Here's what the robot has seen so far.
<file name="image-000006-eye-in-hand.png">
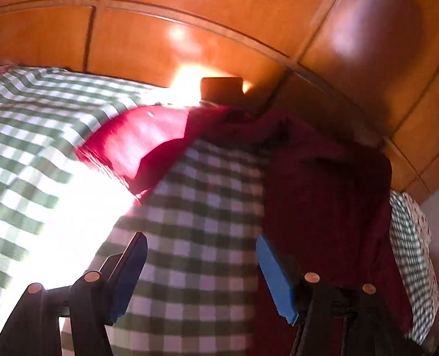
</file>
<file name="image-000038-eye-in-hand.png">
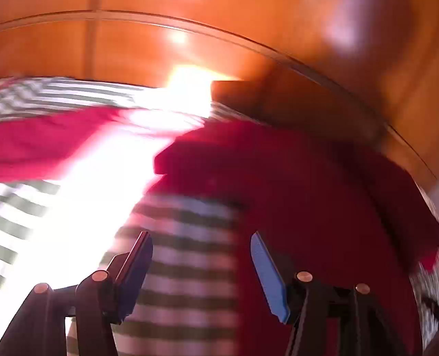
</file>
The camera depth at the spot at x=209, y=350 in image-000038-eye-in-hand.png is 5.4 inches.
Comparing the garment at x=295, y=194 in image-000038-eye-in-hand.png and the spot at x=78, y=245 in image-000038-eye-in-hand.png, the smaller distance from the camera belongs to the spot at x=78, y=245 in image-000038-eye-in-hand.png.
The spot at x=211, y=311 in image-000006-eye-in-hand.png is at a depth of 6.3 inches.
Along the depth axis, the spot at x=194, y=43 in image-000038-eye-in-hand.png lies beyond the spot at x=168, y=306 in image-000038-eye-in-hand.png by 8.6 inches.
